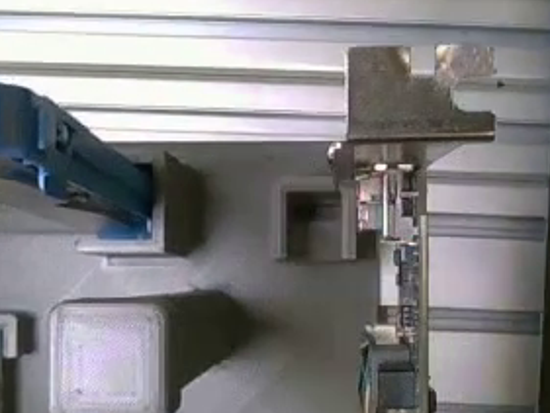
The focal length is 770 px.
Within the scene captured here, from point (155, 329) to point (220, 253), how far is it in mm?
143

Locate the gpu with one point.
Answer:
(400, 365)

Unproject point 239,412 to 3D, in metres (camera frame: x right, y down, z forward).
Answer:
(-0.014, 0.085, 0.315)

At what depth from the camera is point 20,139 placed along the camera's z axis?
0.567 feet

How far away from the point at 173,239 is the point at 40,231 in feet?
0.202

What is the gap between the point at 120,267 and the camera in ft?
1.065

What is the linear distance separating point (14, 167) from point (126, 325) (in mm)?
48

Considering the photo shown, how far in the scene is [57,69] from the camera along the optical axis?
1.127ft

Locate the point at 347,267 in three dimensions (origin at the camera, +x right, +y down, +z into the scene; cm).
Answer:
(3.0, 2.5, 31.8)

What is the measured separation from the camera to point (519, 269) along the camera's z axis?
31.8cm

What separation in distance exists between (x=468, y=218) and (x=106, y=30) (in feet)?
0.571

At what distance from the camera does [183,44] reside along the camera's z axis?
0.339 m

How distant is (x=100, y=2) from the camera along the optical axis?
0.343m

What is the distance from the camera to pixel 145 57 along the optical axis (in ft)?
1.114

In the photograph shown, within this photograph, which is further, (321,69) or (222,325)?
(321,69)

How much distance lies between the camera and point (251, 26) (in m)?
0.337

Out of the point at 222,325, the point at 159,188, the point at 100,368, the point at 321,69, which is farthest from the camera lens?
the point at 321,69

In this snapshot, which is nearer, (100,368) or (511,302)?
(100,368)
